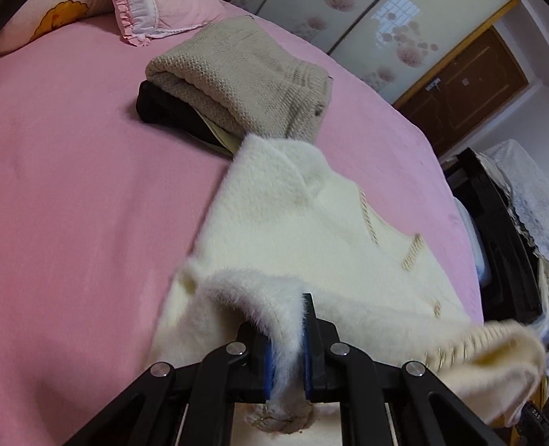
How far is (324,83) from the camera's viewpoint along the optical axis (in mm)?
335

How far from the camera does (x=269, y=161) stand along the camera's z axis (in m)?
0.244

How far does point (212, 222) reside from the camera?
0.677ft

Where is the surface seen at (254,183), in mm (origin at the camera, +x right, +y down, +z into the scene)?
(-19, -38, 235)

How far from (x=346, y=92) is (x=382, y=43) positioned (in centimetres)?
117.9

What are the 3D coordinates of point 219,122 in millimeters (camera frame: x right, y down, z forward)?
(-63, -116, 262)

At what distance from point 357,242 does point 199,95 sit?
0.877 ft

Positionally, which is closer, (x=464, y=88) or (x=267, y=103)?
(x=267, y=103)

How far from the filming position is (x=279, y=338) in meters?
0.083

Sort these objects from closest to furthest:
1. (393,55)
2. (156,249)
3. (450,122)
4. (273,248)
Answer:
(156,249) < (273,248) < (393,55) < (450,122)

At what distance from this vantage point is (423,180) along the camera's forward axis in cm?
68.0

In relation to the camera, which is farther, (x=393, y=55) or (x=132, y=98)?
(x=393, y=55)

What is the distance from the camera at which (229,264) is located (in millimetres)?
194

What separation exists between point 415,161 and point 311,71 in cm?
58.9

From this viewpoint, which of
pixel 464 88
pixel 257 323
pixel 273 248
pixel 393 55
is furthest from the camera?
pixel 464 88

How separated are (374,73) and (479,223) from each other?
4.464 ft

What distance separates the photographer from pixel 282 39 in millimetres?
832

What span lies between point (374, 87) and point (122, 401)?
2.127 m

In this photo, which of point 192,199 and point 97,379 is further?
point 192,199

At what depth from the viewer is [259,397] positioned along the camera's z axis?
0.060 meters

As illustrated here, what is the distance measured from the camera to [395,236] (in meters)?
0.390

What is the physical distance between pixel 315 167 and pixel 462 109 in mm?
2797

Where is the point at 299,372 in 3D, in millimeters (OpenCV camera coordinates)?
(9, 53, 77)
